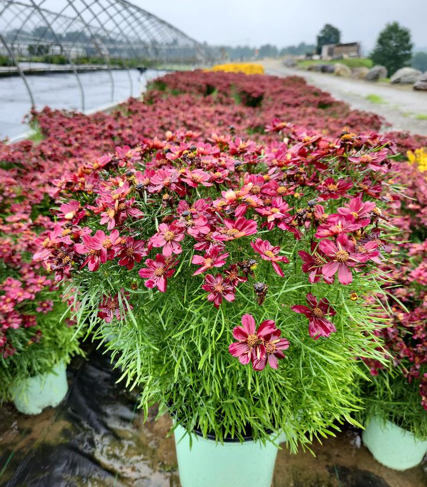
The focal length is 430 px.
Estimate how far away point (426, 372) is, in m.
1.391
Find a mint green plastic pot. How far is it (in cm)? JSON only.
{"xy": [40, 391], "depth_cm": 146.7}
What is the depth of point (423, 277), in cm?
139.9
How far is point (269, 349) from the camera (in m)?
1.263
